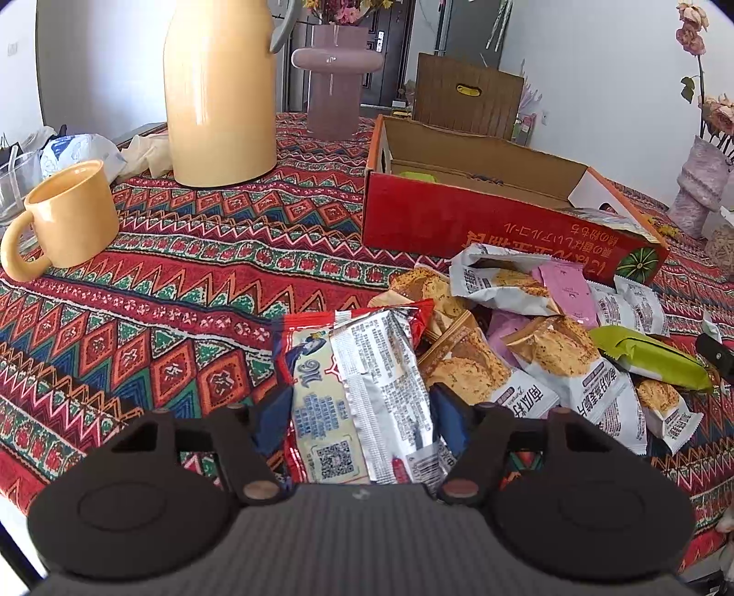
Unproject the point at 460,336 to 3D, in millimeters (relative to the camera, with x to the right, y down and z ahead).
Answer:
(57, 18, 193)

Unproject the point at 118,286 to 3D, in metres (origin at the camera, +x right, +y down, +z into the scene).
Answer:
(-0.201, -0.016, 0.231)

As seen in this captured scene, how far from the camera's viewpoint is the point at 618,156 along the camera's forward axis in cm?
97.7

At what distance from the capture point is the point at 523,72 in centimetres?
182.1

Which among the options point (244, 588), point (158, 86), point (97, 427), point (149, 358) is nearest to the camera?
point (244, 588)

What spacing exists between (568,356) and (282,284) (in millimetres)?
199

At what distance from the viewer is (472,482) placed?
0.204ft

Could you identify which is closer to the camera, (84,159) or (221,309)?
(221,309)

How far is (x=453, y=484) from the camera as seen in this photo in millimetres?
62

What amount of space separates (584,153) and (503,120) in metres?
0.527

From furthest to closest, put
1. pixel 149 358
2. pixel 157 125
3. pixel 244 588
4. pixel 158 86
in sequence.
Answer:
pixel 158 86, pixel 157 125, pixel 149 358, pixel 244 588

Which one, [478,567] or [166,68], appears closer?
[478,567]

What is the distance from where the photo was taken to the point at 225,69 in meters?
0.273

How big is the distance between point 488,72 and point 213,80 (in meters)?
1.108

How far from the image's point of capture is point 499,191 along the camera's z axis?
17.06 inches

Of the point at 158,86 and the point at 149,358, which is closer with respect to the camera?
the point at 149,358

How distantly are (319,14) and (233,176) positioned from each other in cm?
30.1

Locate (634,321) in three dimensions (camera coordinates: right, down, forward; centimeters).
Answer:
(23.8, 1.4, 23.1)

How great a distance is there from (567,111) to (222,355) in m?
1.915

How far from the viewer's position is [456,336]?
0.638ft

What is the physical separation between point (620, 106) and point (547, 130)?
0.683 m

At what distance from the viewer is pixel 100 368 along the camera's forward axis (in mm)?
175

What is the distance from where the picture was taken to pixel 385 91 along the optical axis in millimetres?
3940
